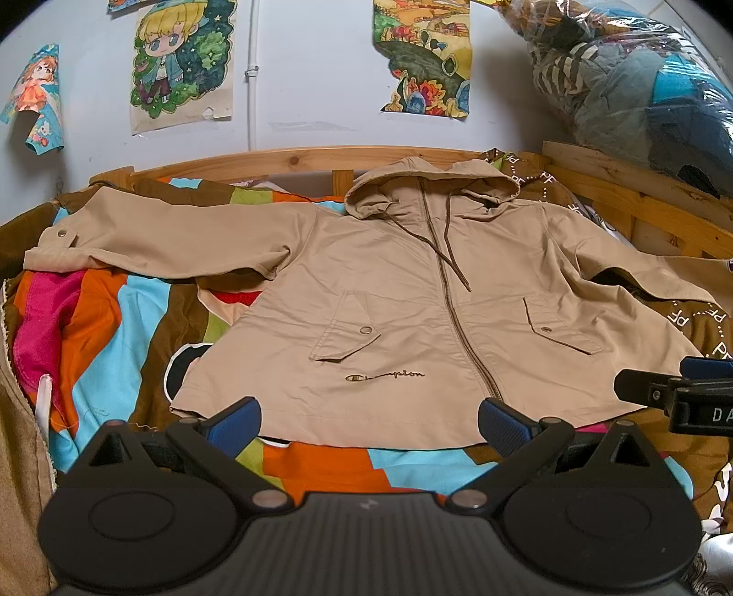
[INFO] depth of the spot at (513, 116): 0.77 meters
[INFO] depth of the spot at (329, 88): 0.66 meters
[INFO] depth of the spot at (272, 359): 0.35 meters
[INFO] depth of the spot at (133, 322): 0.30 meters
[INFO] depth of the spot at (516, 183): 0.60 meters
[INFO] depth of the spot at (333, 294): 0.48 meters
